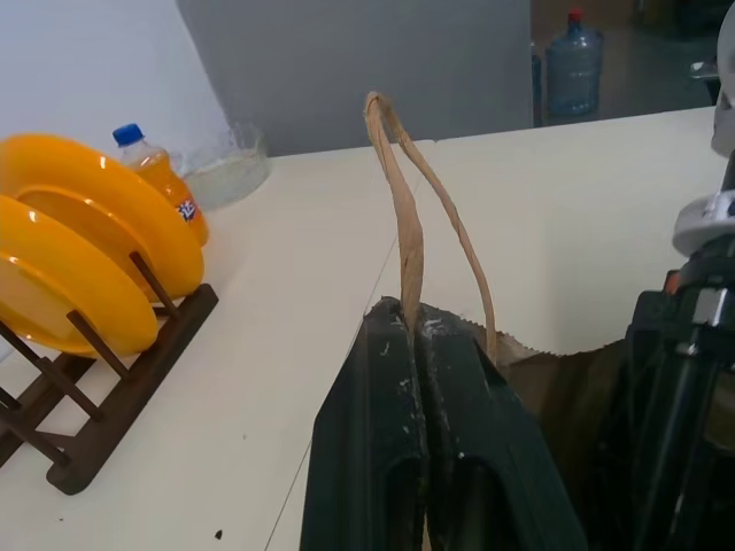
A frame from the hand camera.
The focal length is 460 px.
Point x=193, y=347 — depth? Answer in mm.
=> That's 419 millimetres.
Is point x=356, y=354 out past 200 millimetres from the camera? Answer yes or no.
=> no
How far into the scene is point x=108, y=222, counting from the camera? Answer in mm.
=> Around 368 millimetres.
Which would the camera see as farther away: point x=100, y=443 or point x=410, y=358?
=> Point x=100, y=443 is more distant.
depth of point x=204, y=419
Answer in mm.
=> The camera is 345 millimetres from point x=204, y=419.
